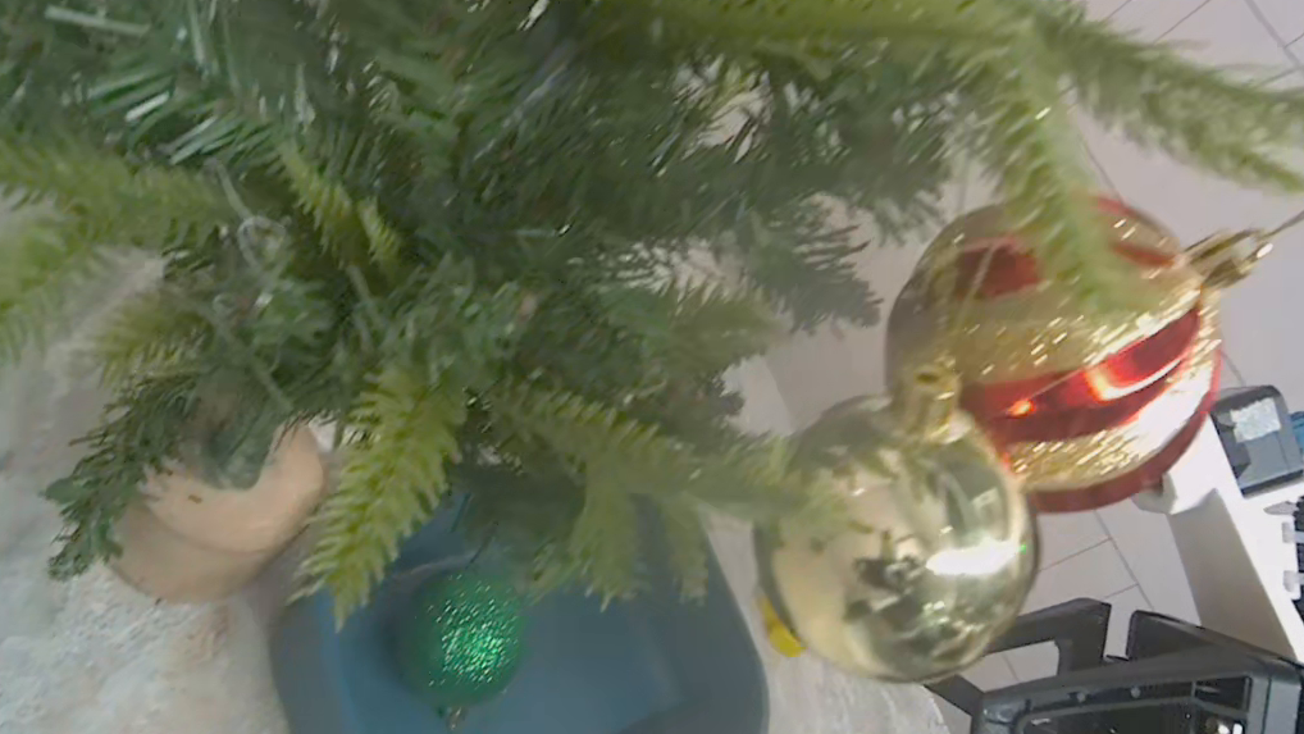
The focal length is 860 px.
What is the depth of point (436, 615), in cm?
36.7
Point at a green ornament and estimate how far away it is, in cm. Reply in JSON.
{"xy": [457, 644], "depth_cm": 36.6}
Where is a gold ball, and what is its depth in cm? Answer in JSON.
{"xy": [902, 570], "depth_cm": 16.2}
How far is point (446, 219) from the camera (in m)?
0.213
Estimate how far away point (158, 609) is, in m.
0.330
